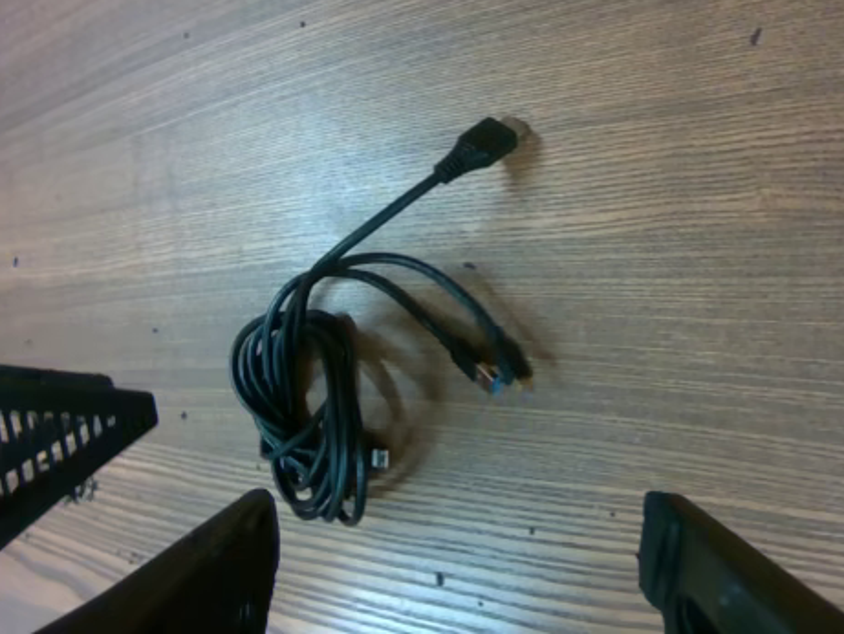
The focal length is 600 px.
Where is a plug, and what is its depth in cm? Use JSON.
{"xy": [497, 136], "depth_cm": 29.6}
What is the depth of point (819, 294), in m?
0.24
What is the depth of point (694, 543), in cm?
7.7
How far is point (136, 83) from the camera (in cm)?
42.6
